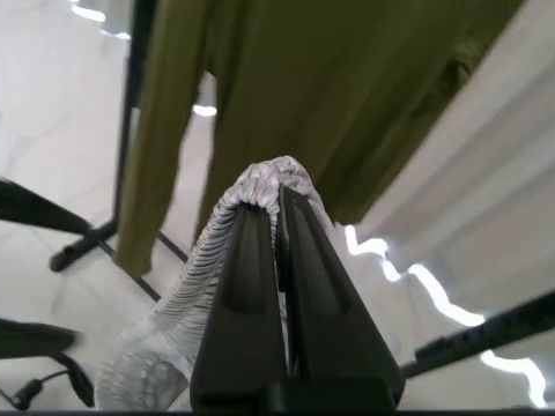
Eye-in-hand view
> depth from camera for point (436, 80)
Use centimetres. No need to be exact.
~57 cm
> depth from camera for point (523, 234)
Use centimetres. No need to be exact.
~114 cm
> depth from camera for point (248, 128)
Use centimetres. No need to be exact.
~52 cm
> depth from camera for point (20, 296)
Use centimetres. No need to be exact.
~85 cm
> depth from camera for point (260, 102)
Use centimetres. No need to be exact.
~49 cm
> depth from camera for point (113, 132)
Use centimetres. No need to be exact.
~125 cm
